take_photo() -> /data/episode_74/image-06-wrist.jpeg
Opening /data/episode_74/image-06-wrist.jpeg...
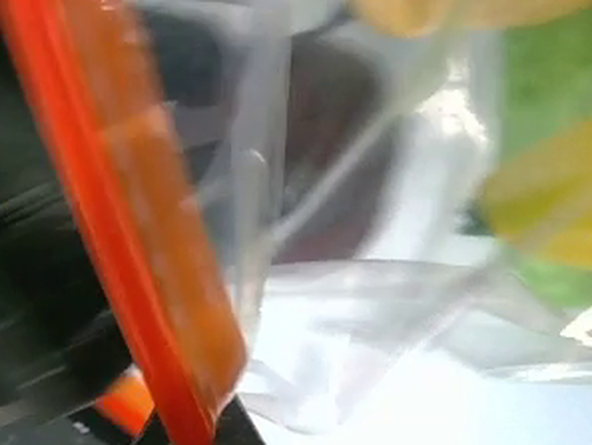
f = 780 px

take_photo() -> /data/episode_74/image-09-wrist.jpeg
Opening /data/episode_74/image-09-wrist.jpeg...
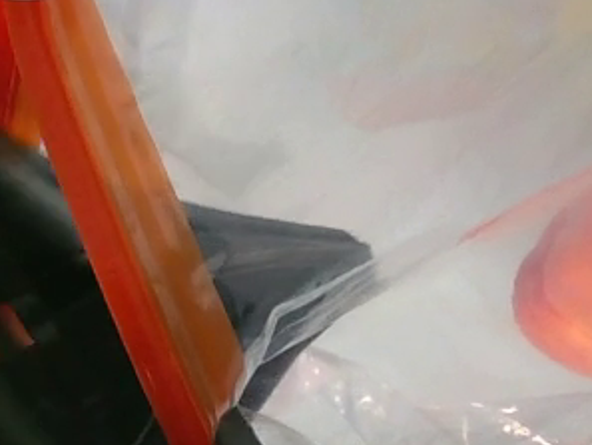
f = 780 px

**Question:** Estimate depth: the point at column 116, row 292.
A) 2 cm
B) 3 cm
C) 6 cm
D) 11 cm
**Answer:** D

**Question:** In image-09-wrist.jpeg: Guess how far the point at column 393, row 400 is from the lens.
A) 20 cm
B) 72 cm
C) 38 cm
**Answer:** C

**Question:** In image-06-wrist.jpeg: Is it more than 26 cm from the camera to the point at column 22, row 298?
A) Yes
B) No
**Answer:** B

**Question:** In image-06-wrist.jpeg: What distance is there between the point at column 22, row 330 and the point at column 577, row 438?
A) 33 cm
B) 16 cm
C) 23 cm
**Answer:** C

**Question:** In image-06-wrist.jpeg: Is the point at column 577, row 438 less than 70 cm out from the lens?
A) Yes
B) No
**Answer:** A

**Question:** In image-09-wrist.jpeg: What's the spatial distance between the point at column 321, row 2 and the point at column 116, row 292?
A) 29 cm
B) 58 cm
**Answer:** A

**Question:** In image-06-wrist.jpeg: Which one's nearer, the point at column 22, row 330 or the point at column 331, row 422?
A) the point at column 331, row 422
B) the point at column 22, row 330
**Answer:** B

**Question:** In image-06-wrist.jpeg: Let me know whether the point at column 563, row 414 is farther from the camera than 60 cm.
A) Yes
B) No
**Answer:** B

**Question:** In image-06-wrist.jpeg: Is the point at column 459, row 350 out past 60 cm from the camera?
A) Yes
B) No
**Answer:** B

